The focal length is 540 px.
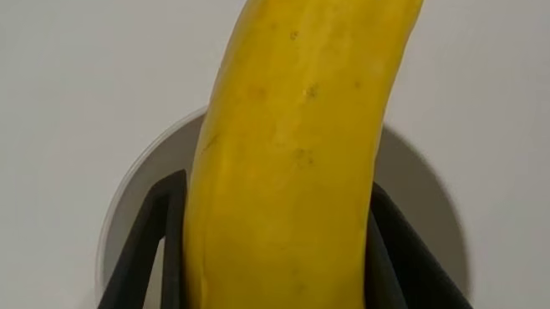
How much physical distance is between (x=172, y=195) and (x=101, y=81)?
14.2cm

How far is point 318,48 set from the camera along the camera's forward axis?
8.5cm

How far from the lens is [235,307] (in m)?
0.080

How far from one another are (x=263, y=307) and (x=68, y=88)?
18.3cm

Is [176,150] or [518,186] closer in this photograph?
[176,150]

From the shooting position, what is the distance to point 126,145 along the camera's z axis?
229mm

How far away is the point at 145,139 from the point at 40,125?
0.153 feet

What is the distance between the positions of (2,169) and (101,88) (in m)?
0.056

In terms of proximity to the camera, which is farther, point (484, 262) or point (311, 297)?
point (484, 262)

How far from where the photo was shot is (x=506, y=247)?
24.2 centimetres

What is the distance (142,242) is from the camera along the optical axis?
0.097m

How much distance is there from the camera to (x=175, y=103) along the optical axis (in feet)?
0.769

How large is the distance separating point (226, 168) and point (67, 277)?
0.163 m

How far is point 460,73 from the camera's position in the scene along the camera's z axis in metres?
0.254

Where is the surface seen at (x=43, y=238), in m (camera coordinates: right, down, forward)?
(-0.099, 0.036, 0.218)

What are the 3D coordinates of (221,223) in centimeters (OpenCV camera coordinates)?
(-0.8, 1.1, 8.3)

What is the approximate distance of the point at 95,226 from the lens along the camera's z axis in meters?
0.221

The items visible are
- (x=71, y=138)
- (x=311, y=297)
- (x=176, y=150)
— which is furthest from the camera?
(x=71, y=138)

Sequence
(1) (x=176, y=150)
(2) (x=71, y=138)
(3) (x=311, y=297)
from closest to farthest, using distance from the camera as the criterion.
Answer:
(3) (x=311, y=297), (1) (x=176, y=150), (2) (x=71, y=138)

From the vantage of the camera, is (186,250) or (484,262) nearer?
(186,250)

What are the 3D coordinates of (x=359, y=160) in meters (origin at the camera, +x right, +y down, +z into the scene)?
(0.013, 0.001, 0.087)

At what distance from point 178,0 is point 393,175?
0.417 feet

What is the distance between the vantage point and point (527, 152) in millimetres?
250
